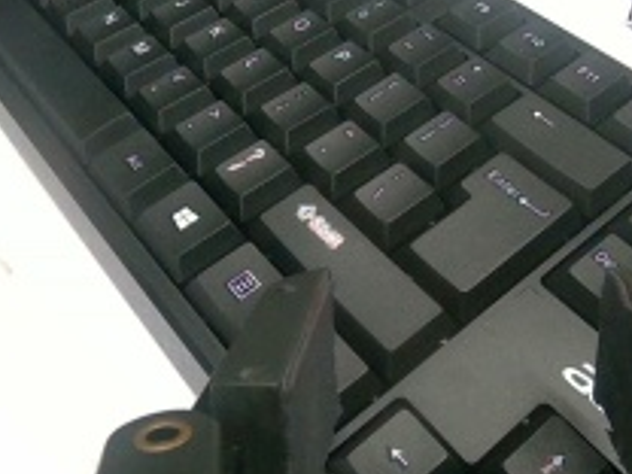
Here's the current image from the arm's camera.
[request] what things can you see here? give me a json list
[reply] ["black keyboard", "black gripper fingers", "white surface"]
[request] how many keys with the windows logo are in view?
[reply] there is one key with the windows logo.
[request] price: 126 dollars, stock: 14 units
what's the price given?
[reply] 126 dollars
[request] distance between the keyboard @ column 268, row 89 and pixel column 508, row 80 in centimetres? Use a full sentence.
[reply] The real-world distance between the keyboard @ column 268, row 89 and pixel column 508, row 80 is approximately 6.1 centimeters.
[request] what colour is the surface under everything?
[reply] plain white
[request] Where along the depth axis is the keyboard @ column 268, row 89, counting from the camera in centimetres? Use a full sentence.
[reply] The distance from the camera to the keyboard @ column 268, row 89 comes out to 17.5 centimeters.
